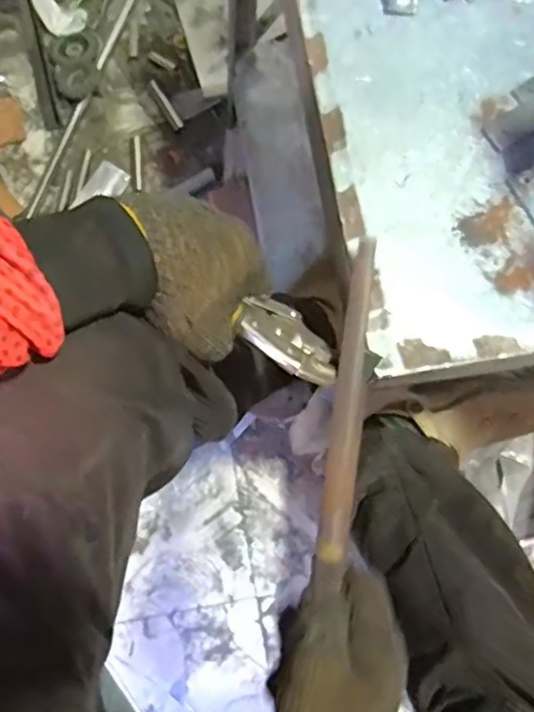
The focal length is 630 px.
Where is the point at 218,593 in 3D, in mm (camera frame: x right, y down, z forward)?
(-68, 330, 867)

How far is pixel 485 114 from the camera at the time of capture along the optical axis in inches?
18.99

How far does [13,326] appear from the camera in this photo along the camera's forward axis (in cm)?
29.5

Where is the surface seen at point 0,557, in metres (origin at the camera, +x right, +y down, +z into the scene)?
(-0.141, 0.106, 0.326)

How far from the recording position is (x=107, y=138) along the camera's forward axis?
1025 mm

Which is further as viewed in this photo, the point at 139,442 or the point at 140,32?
the point at 140,32

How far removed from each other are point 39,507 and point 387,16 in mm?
437

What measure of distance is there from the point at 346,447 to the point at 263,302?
0.394ft

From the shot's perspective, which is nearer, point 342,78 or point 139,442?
point 139,442

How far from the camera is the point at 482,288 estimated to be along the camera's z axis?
1.462 feet

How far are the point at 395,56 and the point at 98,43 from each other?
0.73 meters

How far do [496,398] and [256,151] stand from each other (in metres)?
0.47

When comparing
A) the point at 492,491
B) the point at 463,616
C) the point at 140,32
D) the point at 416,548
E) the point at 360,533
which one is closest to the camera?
the point at 463,616

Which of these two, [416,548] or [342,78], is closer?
[342,78]

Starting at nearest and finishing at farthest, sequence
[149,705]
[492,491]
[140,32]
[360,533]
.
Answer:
[360,533] < [149,705] < [492,491] < [140,32]

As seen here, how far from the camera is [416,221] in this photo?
456 mm

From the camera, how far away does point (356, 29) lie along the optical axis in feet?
1.62

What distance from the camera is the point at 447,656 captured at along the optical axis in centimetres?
49.7

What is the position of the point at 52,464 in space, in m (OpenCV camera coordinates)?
(-0.116, 0.059, 0.337)

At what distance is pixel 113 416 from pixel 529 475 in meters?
0.76

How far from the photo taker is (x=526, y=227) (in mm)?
458

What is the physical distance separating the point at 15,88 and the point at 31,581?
0.93m

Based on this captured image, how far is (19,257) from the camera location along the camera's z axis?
0.954 feet
